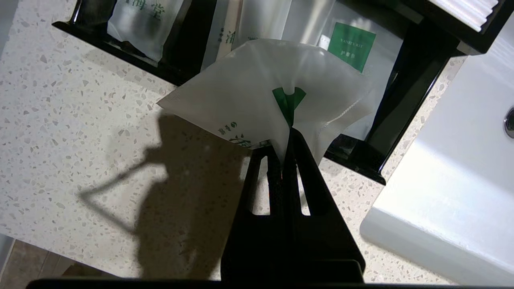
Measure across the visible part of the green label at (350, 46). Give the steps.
Actual size ≈ 2.8 cm
Edges: (331, 39), (368, 53)
Apparent size = √((368 - 331)² + (53 - 39)²) = 40 px
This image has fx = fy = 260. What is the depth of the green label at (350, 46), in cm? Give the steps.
Depth = focal length · actual size / apparent size = 260 · 2.8 / 40 = 18.2 cm
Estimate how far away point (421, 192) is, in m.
0.38
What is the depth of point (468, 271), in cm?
32.1
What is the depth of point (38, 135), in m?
0.20
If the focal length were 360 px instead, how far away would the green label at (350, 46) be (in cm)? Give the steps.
Depth = focal length · actual size / apparent size = 360 · 2.8 / 40 = 25.2 cm
